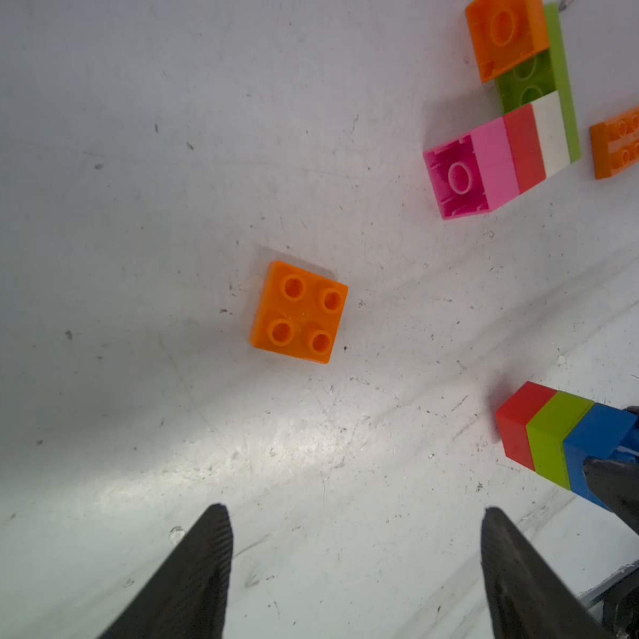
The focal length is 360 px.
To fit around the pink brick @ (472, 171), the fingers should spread 0.036 m.
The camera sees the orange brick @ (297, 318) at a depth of 0.138 m.
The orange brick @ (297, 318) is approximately 0.032 m in width.
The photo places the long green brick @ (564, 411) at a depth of 0.183 m.
